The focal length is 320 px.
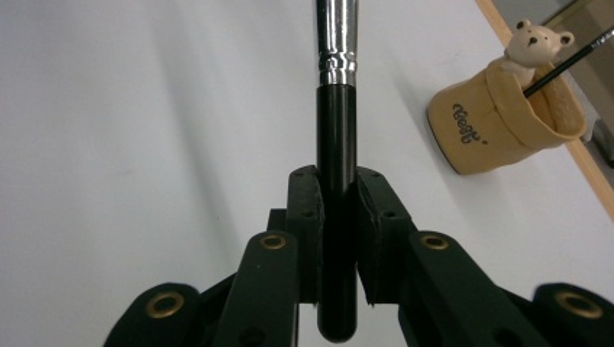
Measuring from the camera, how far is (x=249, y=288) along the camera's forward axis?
0.054 metres

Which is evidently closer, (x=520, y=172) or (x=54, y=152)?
(x=54, y=152)

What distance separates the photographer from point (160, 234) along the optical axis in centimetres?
15.9

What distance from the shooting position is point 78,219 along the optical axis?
0.487ft

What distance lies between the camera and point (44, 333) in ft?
0.423

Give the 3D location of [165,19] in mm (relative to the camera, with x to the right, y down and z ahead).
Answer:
(-94, -103, 209)

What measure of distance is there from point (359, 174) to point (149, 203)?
0.403 ft

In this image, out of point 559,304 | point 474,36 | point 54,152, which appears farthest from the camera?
point 474,36

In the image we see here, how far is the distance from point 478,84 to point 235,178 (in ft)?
0.615

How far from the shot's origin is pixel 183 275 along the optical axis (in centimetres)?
15.7

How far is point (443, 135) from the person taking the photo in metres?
0.256

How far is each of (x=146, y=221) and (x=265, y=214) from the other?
0.206 ft

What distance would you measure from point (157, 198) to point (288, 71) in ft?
0.430

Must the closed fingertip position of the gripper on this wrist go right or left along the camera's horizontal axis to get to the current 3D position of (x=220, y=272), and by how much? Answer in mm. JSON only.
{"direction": "left", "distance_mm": 53}

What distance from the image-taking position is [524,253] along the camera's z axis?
262 millimetres

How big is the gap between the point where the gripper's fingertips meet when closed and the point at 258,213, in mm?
82

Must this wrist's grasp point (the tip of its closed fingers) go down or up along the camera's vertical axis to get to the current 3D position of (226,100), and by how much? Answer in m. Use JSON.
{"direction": "up", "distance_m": 0.054}

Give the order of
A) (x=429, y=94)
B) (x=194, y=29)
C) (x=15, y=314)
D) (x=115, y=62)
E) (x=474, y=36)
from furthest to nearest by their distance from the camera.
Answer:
(x=474, y=36) > (x=429, y=94) > (x=194, y=29) > (x=115, y=62) > (x=15, y=314)

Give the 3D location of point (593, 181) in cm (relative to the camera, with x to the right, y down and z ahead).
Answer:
(35.7, 1.0, 38.9)

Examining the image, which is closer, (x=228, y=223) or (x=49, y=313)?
(x=49, y=313)

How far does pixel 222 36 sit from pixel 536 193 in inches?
12.35

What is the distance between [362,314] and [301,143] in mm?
114

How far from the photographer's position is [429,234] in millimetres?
68

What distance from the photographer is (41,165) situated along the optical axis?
0.494ft

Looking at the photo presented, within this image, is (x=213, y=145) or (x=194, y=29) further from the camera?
(x=194, y=29)

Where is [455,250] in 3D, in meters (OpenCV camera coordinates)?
(0.030, 0.016, 0.064)

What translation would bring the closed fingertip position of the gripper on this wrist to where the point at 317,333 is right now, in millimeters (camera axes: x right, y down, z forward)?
(-2, 81, 59)
